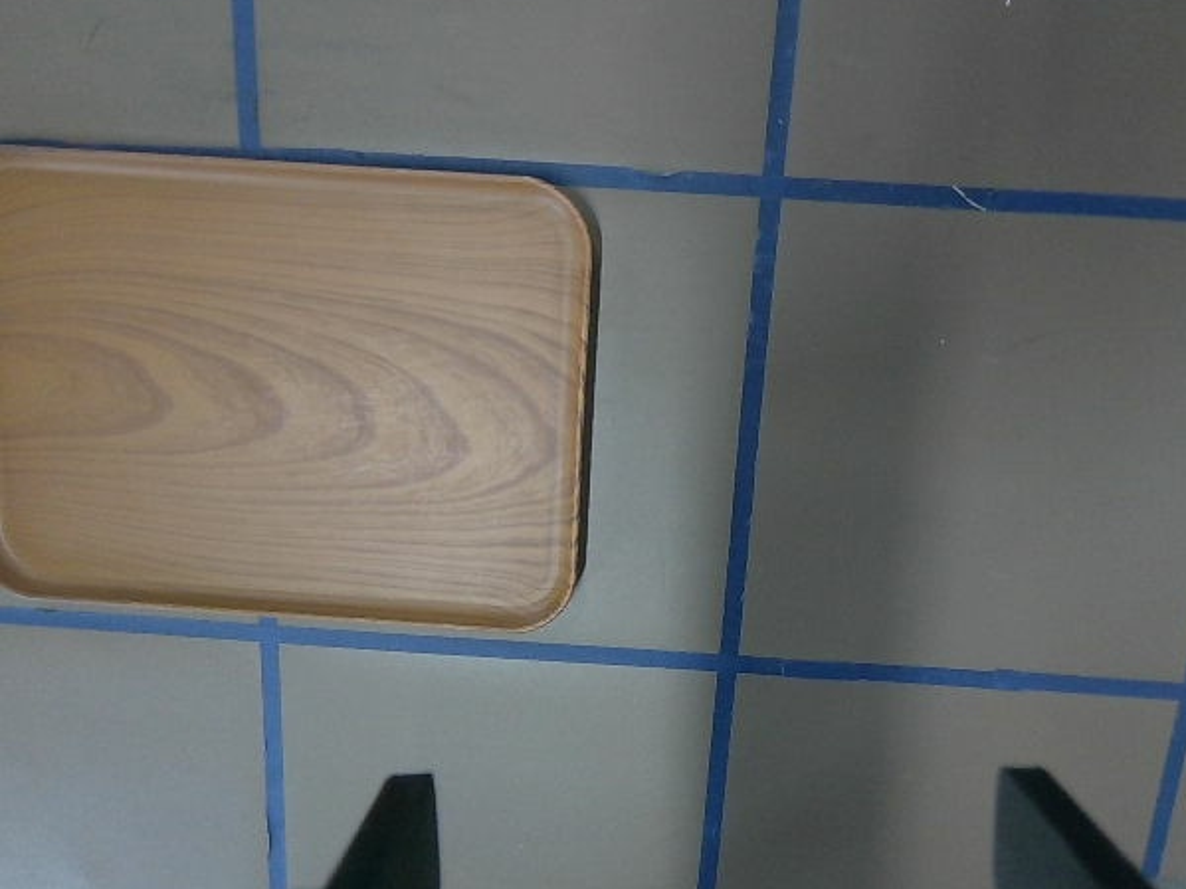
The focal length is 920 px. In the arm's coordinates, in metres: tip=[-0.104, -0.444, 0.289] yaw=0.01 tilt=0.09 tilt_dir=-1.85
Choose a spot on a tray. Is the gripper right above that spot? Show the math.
Tray: at (292, 383)
Where the gripper would land: (682, 461)
Error right in the image ~ -0.192 m
Error up in the image ~ 0.043 m
Image right, in the arm's axes = (cos(yaw), sin(yaw)) = (cos(0.01), sin(0.01)) = (1.000, 0.010)
Image up, in the arm's axes = (-sin(yaw), cos(yaw)) = (-0.010, 1.000)
Move = error right * image right + error up * image up = -0.192 * (1.000, 0.010) + 0.043 * (-0.010, 1.000) = (-0.192, 0.041) m
New position = tip + move = (-0.104, -0.444) + (-0.192, 0.041) = (-0.296, -0.403) m
Length of the move = sqrt((-0.192)**2 + 0.041**2) = 0.196 m
Lined up (within 0.02 m)? 0.196 >= 0.02, so no
